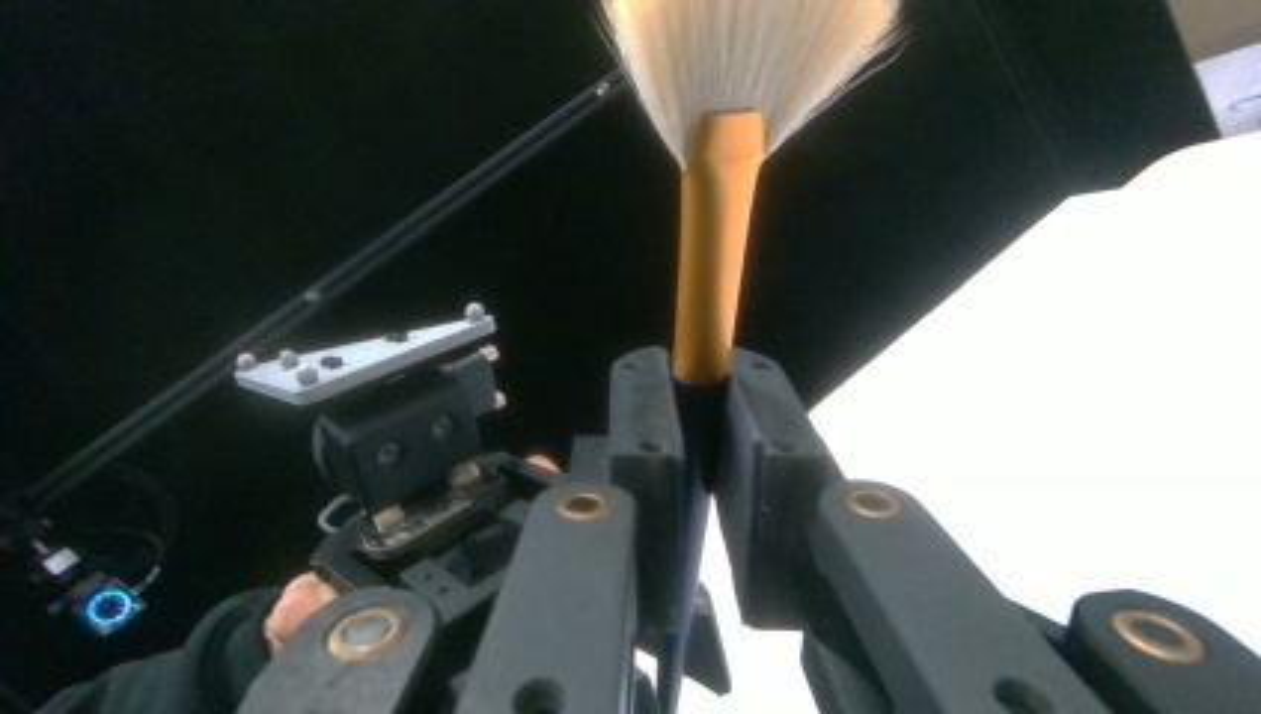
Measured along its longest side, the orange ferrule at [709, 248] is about 0.039 m.
